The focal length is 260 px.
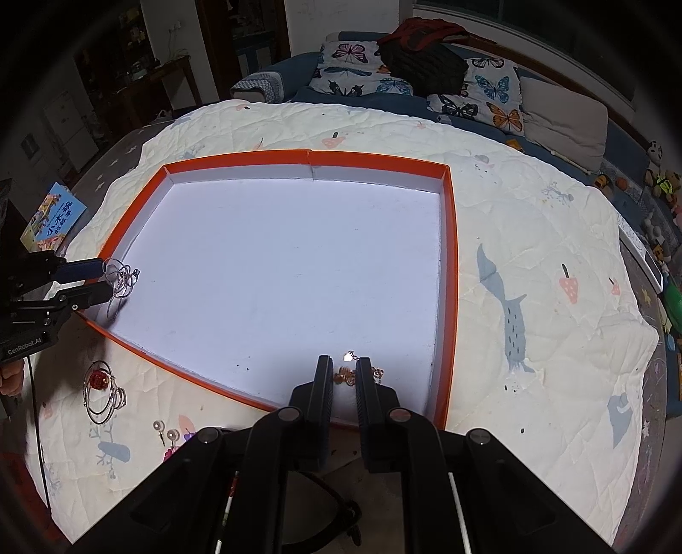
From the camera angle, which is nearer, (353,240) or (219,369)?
(219,369)

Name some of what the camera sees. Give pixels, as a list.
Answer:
- gold bracelet (348,375)

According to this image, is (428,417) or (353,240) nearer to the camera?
(428,417)

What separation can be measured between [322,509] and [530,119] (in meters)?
1.678

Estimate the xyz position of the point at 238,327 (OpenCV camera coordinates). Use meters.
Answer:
(-0.065, 0.021, 0.156)

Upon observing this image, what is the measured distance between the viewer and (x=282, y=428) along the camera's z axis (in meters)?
0.071

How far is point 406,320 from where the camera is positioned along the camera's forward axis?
15.1cm

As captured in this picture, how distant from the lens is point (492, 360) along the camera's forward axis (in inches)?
5.44

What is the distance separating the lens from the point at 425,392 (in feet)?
0.426

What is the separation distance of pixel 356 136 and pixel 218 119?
0.224 m

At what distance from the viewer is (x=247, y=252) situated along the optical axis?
0.183 meters

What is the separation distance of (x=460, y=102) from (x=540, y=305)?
1.313 meters

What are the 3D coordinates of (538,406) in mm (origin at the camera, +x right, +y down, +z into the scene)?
(125, 71, 120)

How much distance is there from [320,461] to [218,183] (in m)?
0.261

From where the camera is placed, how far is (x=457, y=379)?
0.443ft

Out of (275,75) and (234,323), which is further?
(275,75)

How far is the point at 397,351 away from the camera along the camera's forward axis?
14.2 centimetres

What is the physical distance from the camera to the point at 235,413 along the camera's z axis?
5.17 inches
